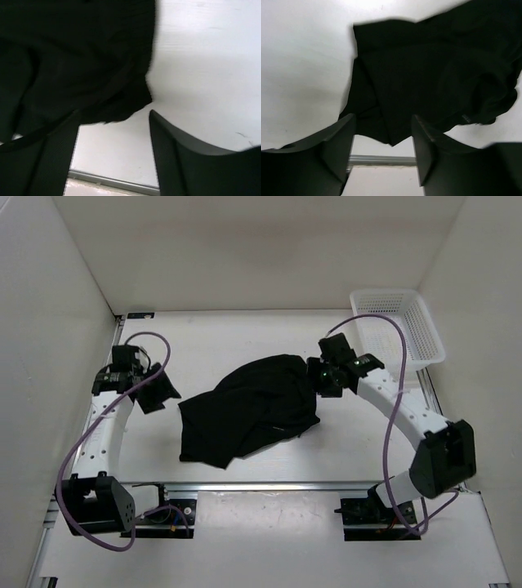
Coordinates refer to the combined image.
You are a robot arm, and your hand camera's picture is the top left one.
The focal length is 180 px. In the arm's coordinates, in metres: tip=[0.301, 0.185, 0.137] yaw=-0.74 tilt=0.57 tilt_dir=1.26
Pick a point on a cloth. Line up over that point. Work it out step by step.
Cloth: pixel (61, 49)
Spot straight below the gripper: (137, 75)
Error right in the image: about -0.106 m
Error up in the image: about 0.036 m
Image right, in the arm's axes = (cos(yaw), sin(yaw)) = (cos(-0.74), sin(-0.74)) = (0.738, -0.674)
Image up, in the arm's axes = (-sin(yaw), cos(yaw)) = (0.674, 0.738)
Move = error right * image right + error up * image up = -0.106 * (0.738, -0.674) + 0.036 * (0.674, 0.738) = (-0.054, 0.098) m
New position = tip + move = (0.301, 0.185) + (-0.054, 0.098) = (0.247, 0.283) m
Distance to move = sqrt((-0.054)^2 + 0.098^2) = 0.112 m
Lined up to begin with (within 0.02 m)? 0.112 >= 0.02, so no
